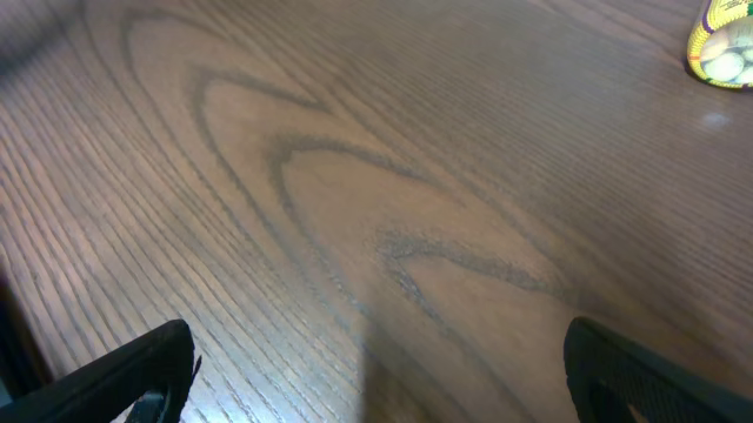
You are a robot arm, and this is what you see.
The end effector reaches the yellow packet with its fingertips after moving 20.2cm right, 6.8cm up and 17.1cm forward.
